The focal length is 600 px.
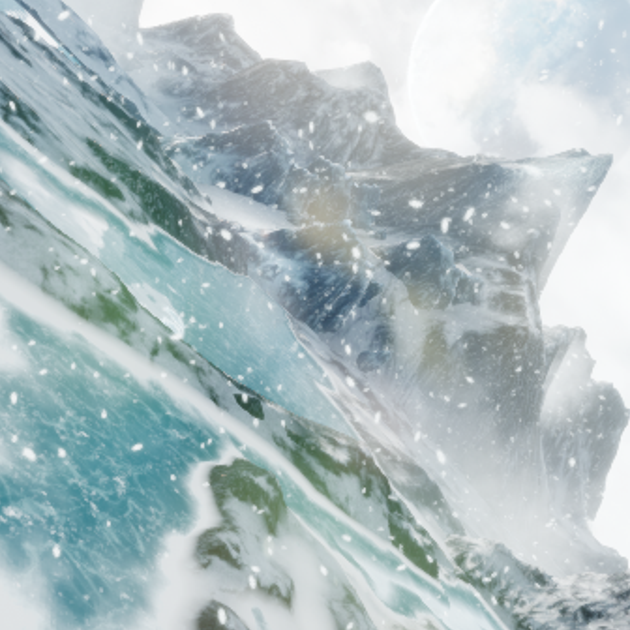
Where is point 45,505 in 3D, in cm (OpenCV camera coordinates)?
(-247, 176, 575)

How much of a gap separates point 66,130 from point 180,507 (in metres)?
16.0

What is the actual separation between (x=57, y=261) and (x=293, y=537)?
5413mm

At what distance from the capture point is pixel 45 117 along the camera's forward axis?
18494 millimetres

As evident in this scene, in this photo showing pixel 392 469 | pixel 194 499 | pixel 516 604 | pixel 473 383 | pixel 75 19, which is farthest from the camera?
pixel 75 19

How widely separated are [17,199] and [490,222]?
5311 centimetres

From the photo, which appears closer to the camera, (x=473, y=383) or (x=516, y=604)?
(x=516, y=604)

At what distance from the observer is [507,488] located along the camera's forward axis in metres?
37.4

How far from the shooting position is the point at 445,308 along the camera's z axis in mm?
42150

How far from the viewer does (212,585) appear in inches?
247

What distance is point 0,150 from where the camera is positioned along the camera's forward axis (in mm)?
13196

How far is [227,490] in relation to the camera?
7.97 meters

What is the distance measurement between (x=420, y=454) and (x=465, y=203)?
117 ft

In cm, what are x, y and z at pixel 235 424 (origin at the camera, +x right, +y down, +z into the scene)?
(-138, 196, 1090)

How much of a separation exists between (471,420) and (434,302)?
8.53 m

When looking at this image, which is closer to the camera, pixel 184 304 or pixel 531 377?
pixel 184 304

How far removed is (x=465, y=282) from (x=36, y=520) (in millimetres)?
41213

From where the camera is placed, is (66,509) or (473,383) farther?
(473,383)

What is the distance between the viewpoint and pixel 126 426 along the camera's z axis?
8175mm

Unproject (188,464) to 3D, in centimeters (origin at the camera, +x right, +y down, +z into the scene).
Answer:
(-172, 207, 849)

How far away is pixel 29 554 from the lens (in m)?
5.13

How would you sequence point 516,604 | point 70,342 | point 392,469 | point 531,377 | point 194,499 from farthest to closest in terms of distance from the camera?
point 531,377 → point 392,469 → point 516,604 → point 70,342 → point 194,499

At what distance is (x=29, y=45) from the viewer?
2812 centimetres
